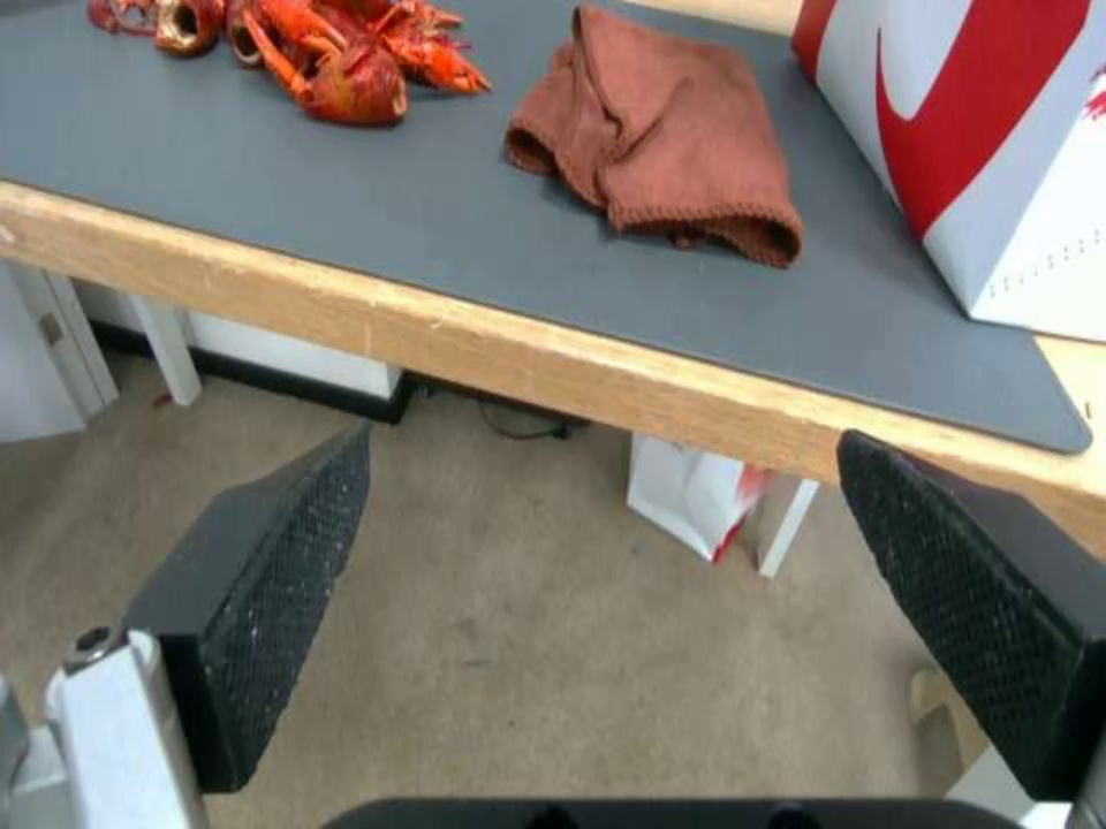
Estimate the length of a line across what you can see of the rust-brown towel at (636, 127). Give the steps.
Physical size ≈ 13.0 cm
Endpoints: (528, 94), (787, 175)
Size in pixels = √((787 - 528)² + (175 - 94)²) = 271 px
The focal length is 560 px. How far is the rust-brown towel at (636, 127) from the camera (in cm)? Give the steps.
Depth = focal length × physical size / size in pixels = 560 × 13.0 / 271 = 26.9 cm
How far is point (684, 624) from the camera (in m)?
0.954
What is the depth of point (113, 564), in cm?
91.9
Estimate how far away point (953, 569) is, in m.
0.089
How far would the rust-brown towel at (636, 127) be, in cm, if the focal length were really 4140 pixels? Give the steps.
Depth = focal length × physical size / size in pixels = 4140 × 13.0 / 271 = 198.6 cm
